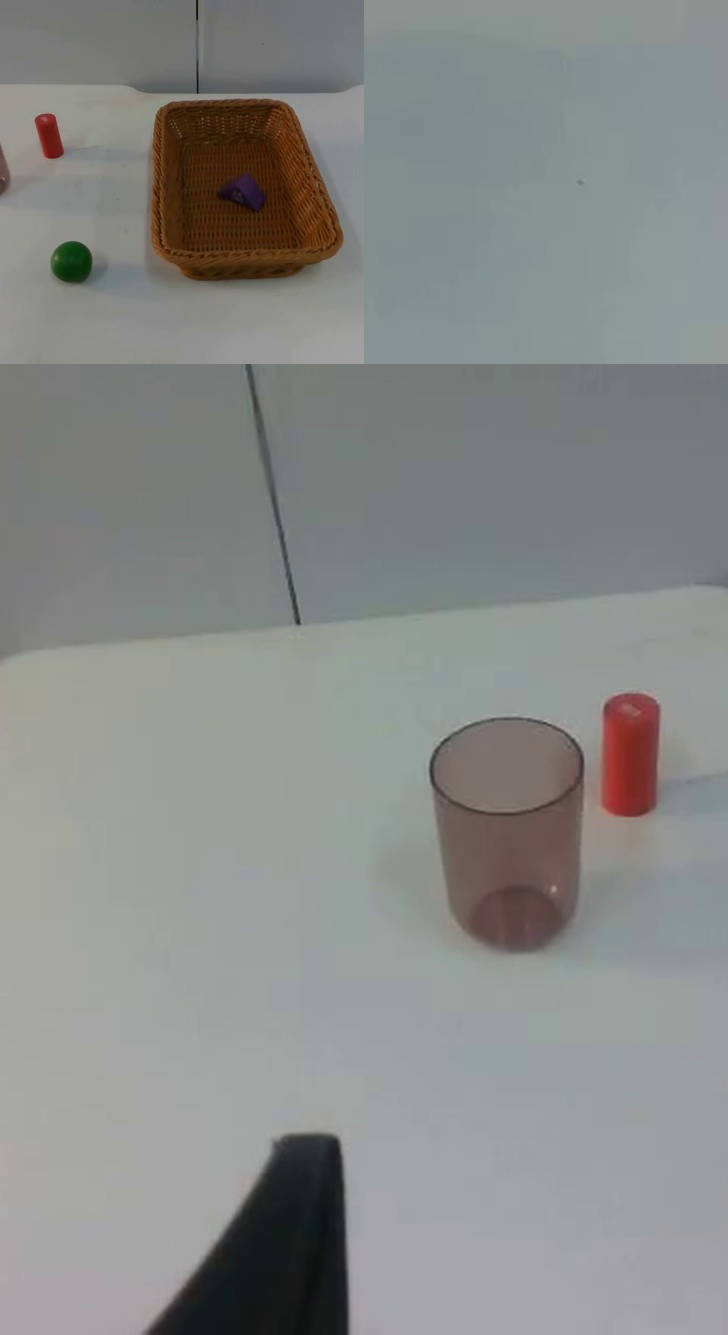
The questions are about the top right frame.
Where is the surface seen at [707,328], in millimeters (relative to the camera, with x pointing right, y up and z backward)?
(73, -66, -488)

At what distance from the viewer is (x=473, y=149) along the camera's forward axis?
0.564 meters

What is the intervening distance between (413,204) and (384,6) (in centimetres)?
16.9

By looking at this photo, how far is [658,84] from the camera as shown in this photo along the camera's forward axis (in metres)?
0.611

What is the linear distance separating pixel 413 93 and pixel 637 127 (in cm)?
12.3

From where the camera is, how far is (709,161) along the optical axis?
1.861ft

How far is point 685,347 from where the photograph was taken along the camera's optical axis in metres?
0.480

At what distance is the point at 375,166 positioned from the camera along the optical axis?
1.805 feet

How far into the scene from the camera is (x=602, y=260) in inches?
20.22

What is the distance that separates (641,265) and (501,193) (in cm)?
8.1

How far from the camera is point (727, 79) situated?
0.616 meters

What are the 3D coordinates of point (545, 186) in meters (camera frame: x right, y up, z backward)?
(0.000, -0.002, -0.547)

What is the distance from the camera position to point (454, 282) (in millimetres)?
497

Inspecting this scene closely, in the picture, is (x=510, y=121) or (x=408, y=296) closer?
(x=408, y=296)

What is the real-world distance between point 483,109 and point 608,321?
0.157 meters

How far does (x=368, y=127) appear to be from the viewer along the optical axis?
0.572m

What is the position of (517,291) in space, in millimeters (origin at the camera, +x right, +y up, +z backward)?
(-13, -51, -496)

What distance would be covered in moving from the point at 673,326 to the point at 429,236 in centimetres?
12.4

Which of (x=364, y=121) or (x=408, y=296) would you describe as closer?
(x=408, y=296)

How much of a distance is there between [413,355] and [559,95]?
19.5cm
